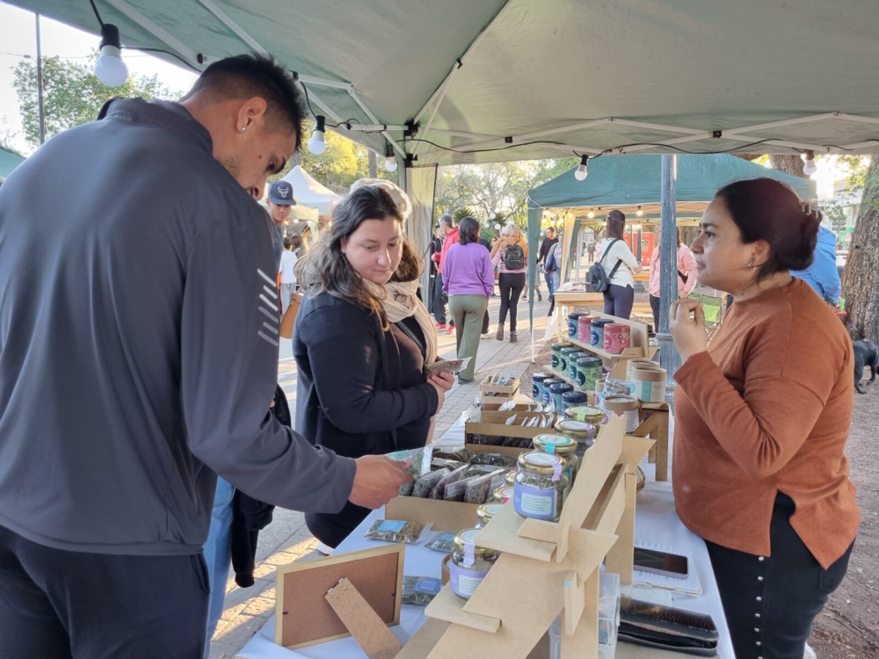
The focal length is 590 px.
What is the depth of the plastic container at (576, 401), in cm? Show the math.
Edges: (561, 401), (587, 401)
Actual size ≈ 11.3 cm
Size in the image = 587 − 561 = 26 px
Depth = focal length × actual size / size in the image = 590 × 11.3 / 26 = 256.4 cm
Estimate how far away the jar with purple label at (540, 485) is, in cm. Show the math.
Edges: (540, 452), (540, 519)
Actual size ≈ 10.7 cm
Size in the image = 519 − 452 = 67 px
Depth = focal length × actual size / size in the image = 590 × 10.7 / 67 = 94.2 cm
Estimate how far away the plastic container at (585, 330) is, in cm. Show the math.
Edges: (586, 314), (582, 343)
Actual size ≈ 20.7 cm
Size in the image = √((586 − 582)² + (343 − 314)²) = 29 px
Depth = focal length × actual size / size in the image = 590 × 20.7 / 29 = 421.1 cm
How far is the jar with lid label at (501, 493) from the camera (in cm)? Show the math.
Edges: (491, 494), (513, 494)
Actual size ≈ 4.9 cm
Size in the image = 513 − 491 = 22 px
Depth = focal length × actual size / size in the image = 590 × 4.9 / 22 = 131.4 cm
